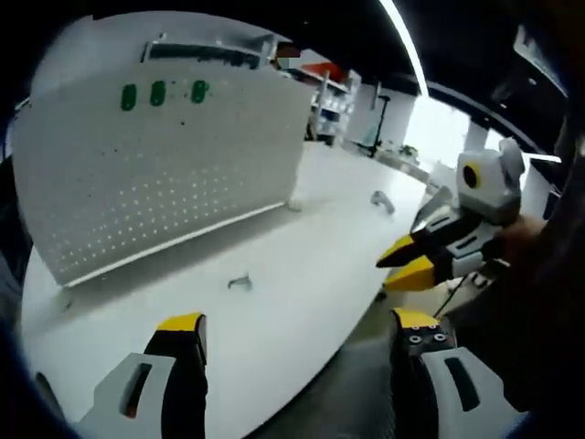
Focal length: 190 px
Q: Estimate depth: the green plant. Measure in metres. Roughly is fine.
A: 3.19
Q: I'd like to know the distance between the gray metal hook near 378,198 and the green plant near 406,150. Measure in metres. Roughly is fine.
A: 3.32
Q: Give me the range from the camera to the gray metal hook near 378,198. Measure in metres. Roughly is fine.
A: 0.76
